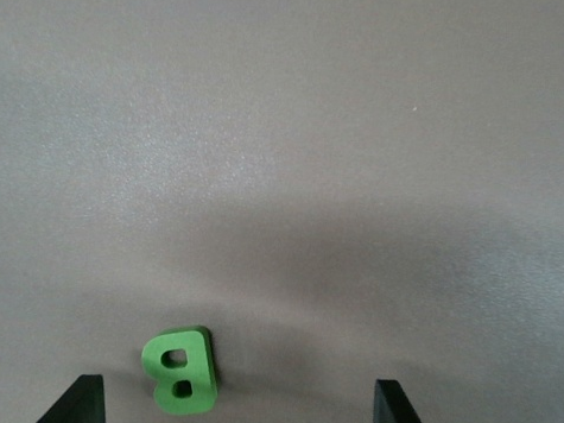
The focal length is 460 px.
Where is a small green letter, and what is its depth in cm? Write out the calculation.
Location: (176, 358)
Opposite edges: (173, 330), (185, 413)
Size in pixels = √((185 - 173)² + (413 - 330)²) = 84 px
Physical size ≈ 3.2 cm
Distance = focal length · physical size / size in pixels = 460 · 3.2 / 84 = 17.5 cm
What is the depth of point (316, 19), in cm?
17.3
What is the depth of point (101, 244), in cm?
17.8
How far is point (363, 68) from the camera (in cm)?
17.4
